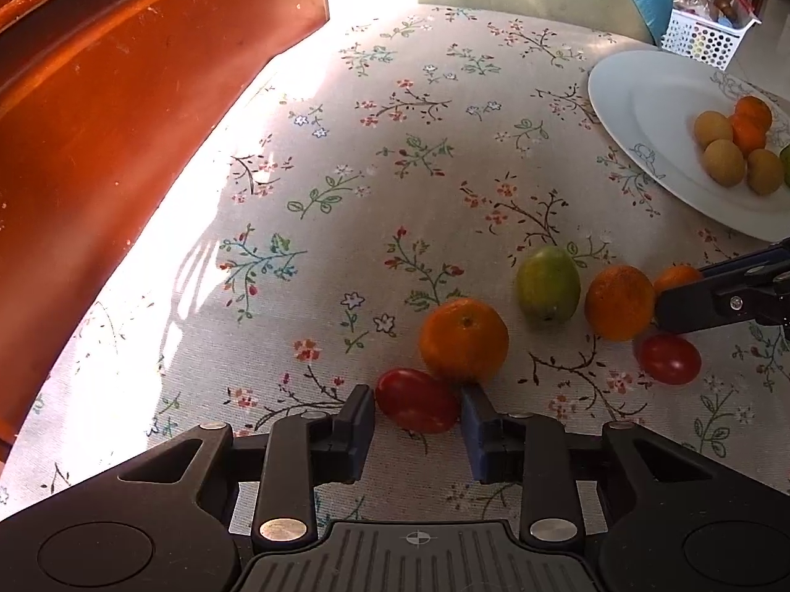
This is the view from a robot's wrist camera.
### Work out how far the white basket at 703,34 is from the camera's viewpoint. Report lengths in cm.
94.2

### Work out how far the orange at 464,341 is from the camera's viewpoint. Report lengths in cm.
16.1

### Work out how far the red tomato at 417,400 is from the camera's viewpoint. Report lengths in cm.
15.4

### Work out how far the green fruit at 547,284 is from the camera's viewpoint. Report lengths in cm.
17.7

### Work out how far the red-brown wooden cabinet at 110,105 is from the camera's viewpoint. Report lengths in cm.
18.8

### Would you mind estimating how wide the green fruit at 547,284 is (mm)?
28

